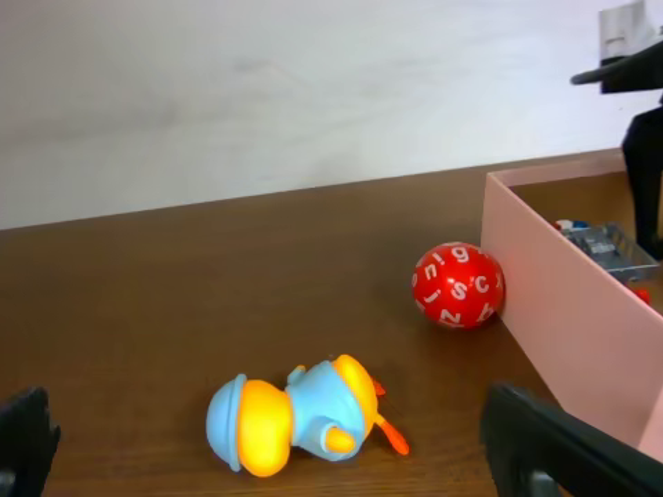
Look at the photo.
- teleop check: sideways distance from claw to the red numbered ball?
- 5.1 inches to the right.
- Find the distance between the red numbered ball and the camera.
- Around 12.5 inches.
